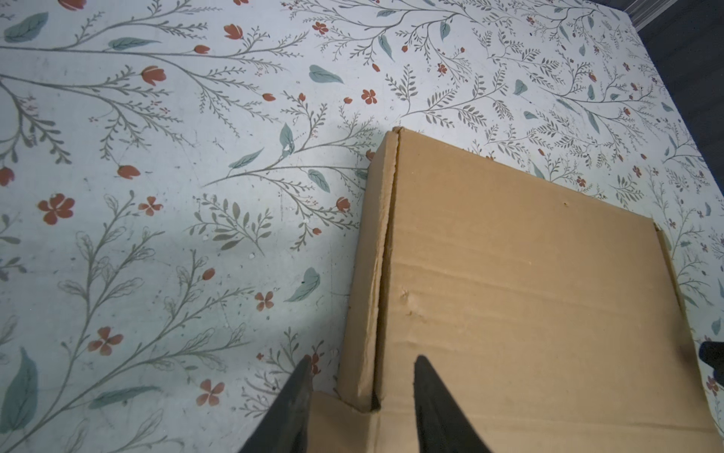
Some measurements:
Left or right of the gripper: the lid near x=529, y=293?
right
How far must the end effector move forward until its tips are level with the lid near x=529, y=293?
0.072 meters
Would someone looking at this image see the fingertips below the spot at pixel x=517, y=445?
no
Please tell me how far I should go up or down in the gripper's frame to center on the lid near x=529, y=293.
0.027 meters down
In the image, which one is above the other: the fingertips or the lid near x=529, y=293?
the lid near x=529, y=293
